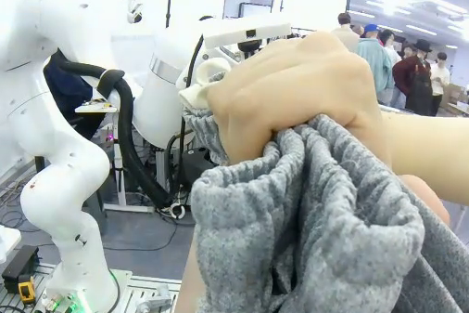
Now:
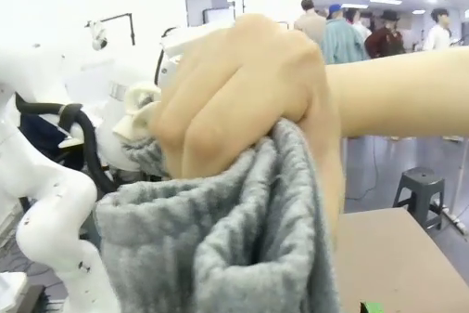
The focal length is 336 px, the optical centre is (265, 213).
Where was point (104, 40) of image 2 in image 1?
[139, 15]
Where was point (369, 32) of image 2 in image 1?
[399, 58]
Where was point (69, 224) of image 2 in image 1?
[75, 194]
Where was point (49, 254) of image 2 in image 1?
[50, 220]
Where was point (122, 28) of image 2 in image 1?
[159, 6]
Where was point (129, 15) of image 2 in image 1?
out of view
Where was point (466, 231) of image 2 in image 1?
hidden
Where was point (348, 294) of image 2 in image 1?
out of view
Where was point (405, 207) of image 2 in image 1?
hidden
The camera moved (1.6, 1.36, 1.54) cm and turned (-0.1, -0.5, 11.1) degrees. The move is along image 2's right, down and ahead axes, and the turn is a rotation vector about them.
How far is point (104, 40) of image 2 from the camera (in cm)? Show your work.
Match in image 1: (139, 15)
Lens distortion: too large to triangulate
Estimated depth ≈ 200.6 cm
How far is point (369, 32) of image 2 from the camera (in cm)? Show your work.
Match in image 1: (399, 58)
Lens distortion: too large to triangulate
Estimated depth ≈ 366.8 cm
